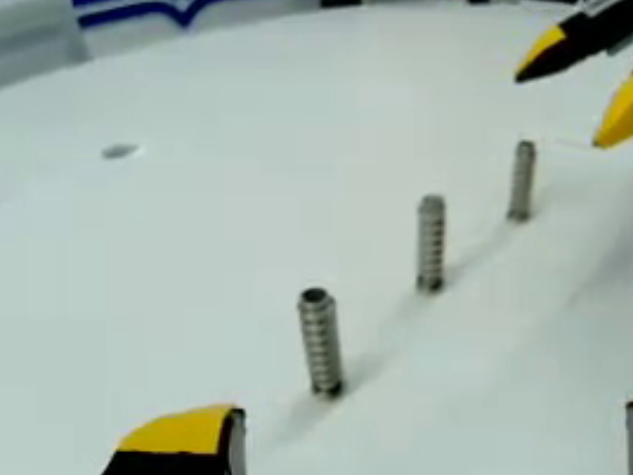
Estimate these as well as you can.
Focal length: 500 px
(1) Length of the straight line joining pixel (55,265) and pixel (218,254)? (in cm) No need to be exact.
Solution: 12
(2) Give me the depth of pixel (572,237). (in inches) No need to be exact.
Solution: 12
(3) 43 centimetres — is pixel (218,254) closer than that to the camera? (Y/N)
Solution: Y
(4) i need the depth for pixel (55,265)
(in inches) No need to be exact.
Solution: 13
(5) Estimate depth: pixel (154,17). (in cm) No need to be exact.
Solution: 203
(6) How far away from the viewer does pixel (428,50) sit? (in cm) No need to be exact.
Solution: 80
